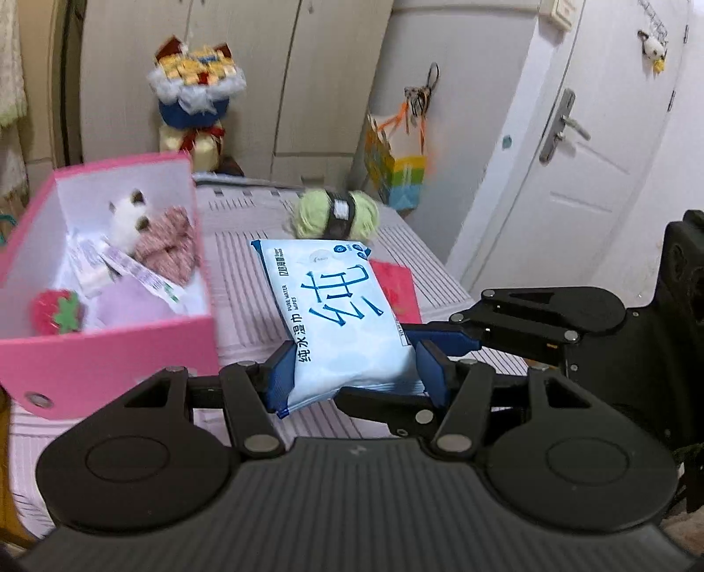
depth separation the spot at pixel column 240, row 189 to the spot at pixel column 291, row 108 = 48 cm
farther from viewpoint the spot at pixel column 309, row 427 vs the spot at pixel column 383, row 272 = the spot at pixel column 383, row 272
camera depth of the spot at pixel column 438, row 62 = 82 cm
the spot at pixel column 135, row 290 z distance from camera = 28 cm
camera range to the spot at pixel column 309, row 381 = 14 cm
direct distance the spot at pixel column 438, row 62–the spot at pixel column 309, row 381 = 100 cm
